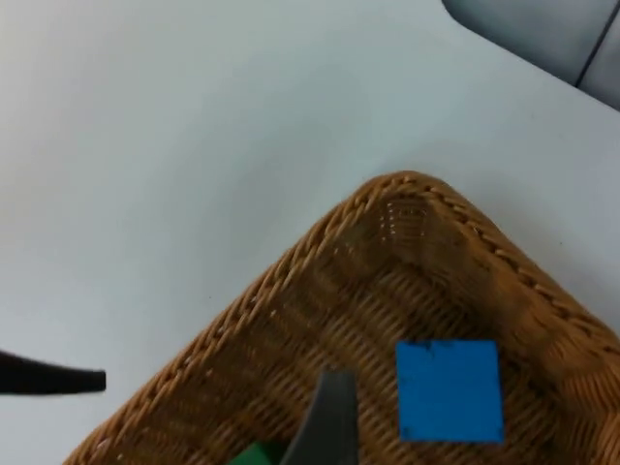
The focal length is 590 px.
### how far between the surface at 358,298 and the surface at 367,426
About 3 inches apart.

### how far away is the surface at 364,371 from the camera in this shot
Roughly 14 inches.

### i need the depth for the surface at 308,297
Roughly 14 inches.

### How far back from the lens is the surface at 173,39?
Depth: 18 inches.

### How far back from the lens is the surface at 367,426?
Maybe 14 inches.

### What distance is the surface at 358,298 from the camera at?
Roughly 14 inches from the viewpoint.

### Quick one: depth of the surface at 601,206?
About 14 inches from the camera.

